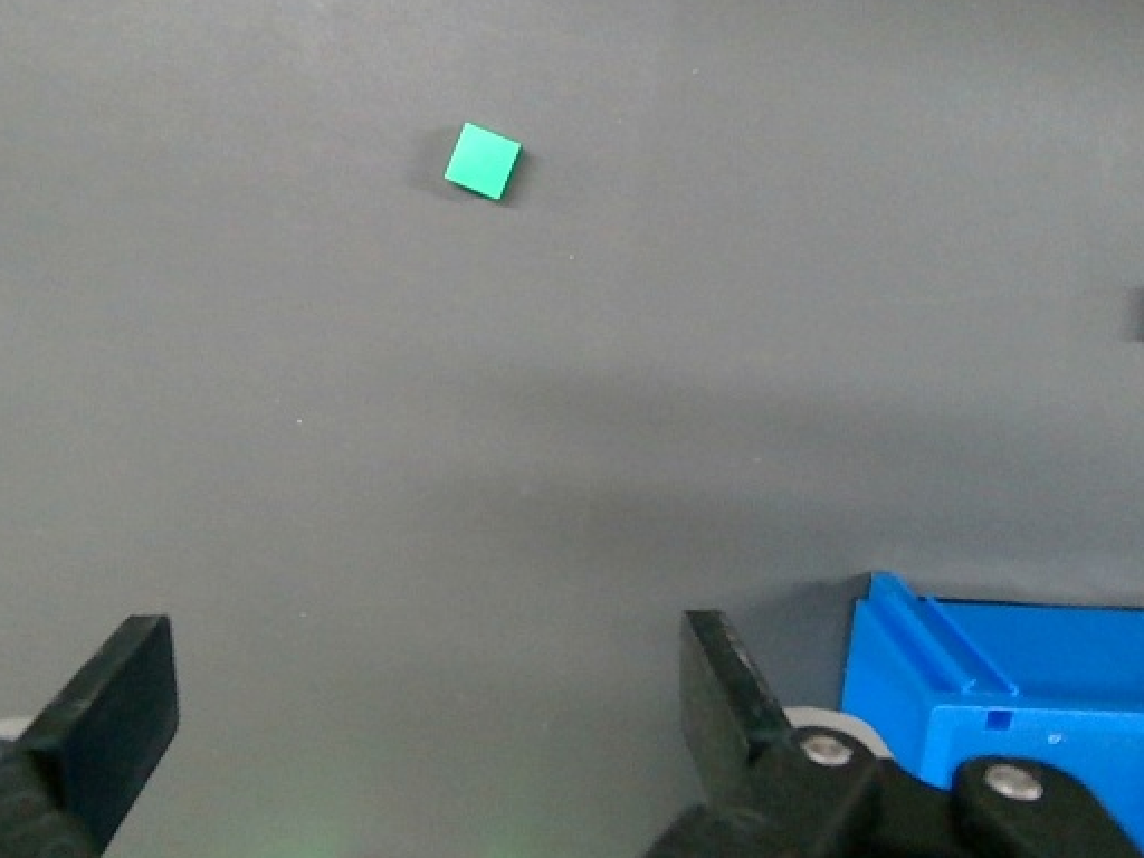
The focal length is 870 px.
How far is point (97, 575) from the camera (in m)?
0.614
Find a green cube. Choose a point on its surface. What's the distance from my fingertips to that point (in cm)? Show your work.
Where the fingertips would meet: at (430, 669), depth ≈ 16.4 cm
Green cube: at (481, 166), depth ≈ 52.3 cm
Forward = object depth - fingertip depth = 52.3 - 16.4 = 35.9 cm
Right of the fingertips ≈ 0.8 cm
Down from the fingertips ≈ -16.8 cm
Total distance = sqrt(forward^2 + right^2 + down^2) = sqrt(35.9^2 + 0.8^2 + (-16.8)^2) = 39.6 cm
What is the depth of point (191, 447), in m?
0.591
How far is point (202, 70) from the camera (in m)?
0.536
